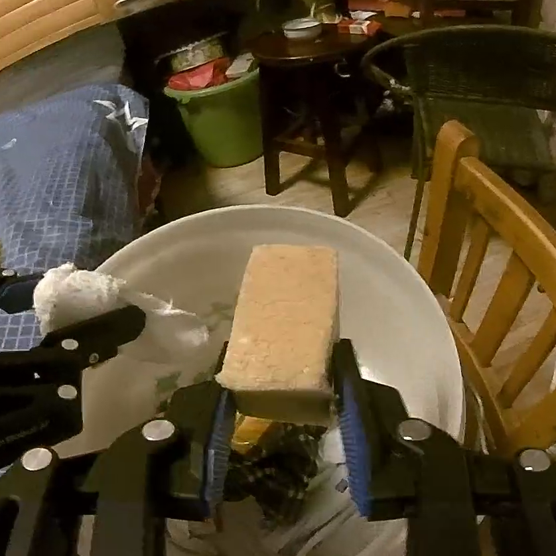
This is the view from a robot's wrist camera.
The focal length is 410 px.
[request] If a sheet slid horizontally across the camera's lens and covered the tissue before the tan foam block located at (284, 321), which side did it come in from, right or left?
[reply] Left.
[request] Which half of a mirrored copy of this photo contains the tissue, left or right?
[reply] Right.
